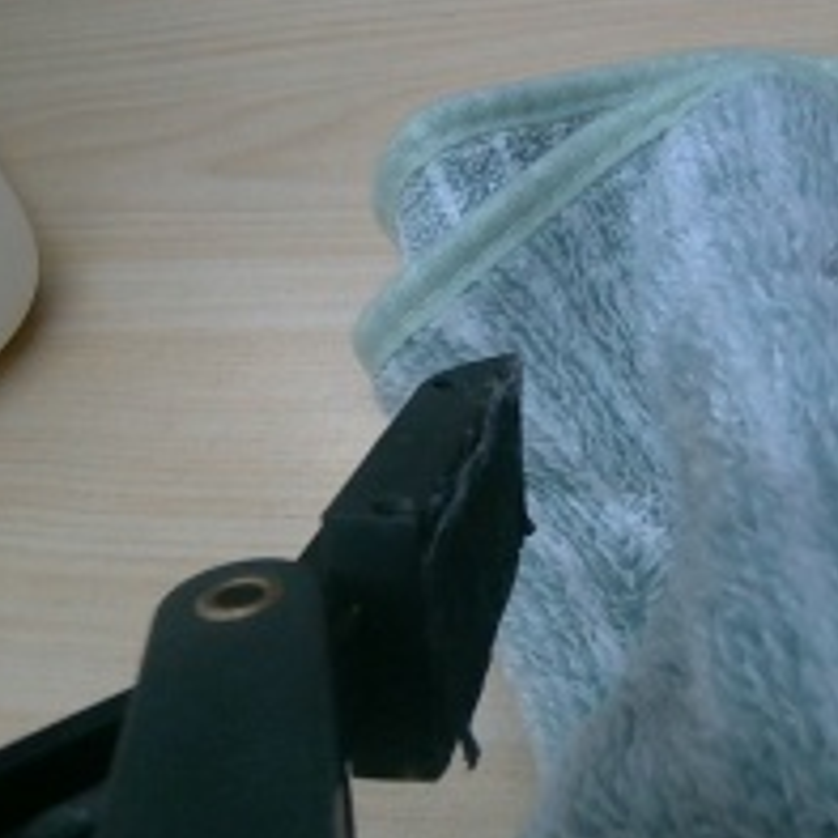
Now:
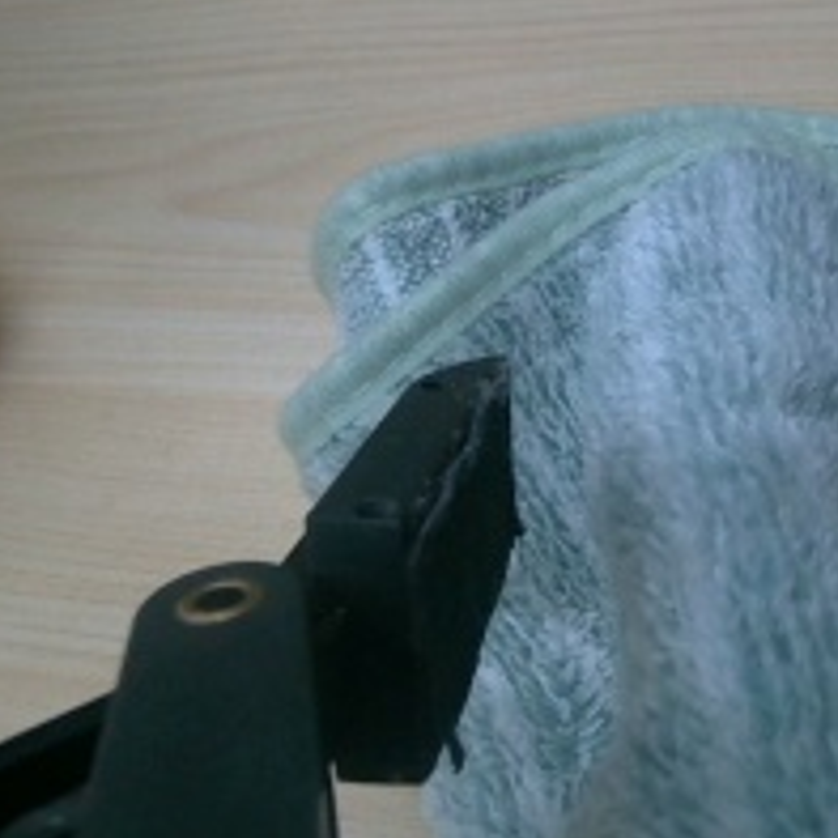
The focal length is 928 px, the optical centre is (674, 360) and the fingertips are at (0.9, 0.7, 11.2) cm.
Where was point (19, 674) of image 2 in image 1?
[94, 580]
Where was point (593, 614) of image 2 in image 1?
[651, 497]
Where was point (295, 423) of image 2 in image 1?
[371, 330]
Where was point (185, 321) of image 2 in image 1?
[230, 268]
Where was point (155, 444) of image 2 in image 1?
[209, 376]
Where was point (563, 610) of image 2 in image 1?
[623, 495]
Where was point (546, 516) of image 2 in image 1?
[604, 411]
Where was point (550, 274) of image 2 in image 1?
[597, 194]
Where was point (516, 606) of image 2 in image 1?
[580, 492]
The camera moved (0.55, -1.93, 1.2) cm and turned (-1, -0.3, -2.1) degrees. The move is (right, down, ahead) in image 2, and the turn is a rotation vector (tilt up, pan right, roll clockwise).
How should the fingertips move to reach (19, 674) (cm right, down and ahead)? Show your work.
Same point in image 1: (94, 580)
Lens distortion: small
Corrected for the turn = (94, 580) rotated by (1, 0.3, 2.1) degrees = (96, 541)
Disparity in y = 541 − 674 = -133 px
Pixels from centre = 541 − 360 = 181 px
Depth = (focal length × move down − pixels from centre × move ahead) / disparity = (928 × (-1.93) − 181 × 1.2) / (-133) = (-1791.04 − 217.2) / (-133) = -2008.24 / (-133) = 15.1 cm
Right of the camera ≈ -10.8 cm
Down from the camera ≈ 5.2 cm
From the fingertips = (right, down, depth) − fingertips = (-10.8, 5.2, 15.1) − (0.9, 0.7, 11.2) = (-11.7, 4.5, 3.9) cm
Between the fingers? no
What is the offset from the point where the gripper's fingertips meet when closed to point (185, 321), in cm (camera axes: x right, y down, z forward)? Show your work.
Same point in image 1: (230, 268)
Lens distortion: small
Corrected for the turn = (230, 268) rotated by (1, 0.3, 2.1) degrees = (239, 236)
Disparity in y = 236 − 321 = -85 px
Pixels from centre = 236 − 360 = -124 px
Depth = (focal length × move down − pixels from centre × move ahead) / disparity = (928 × (-1.93) − (-124) × 1.2) / (-85) = (-1791.04 − (-148.8)) / (-85) = -1642.24 / (-85) = 19.3 cm
Right of the camera = (x − centre x) × depth / focal length = (185 − 674) × 19.3 / 928 = -10.2 cm
Down from the camera = (y − centre y) × depth / focal length = (321 − 360) × 19.3 / 928 = -0.8 cm
From the fingertips = (right, down, depth) − fingertips = (-10.2, -0.8, 19.3) − (0.9, 0.7, 11.2) = (-11.1, -1.5, 8.1) cm
Between the fingers? no
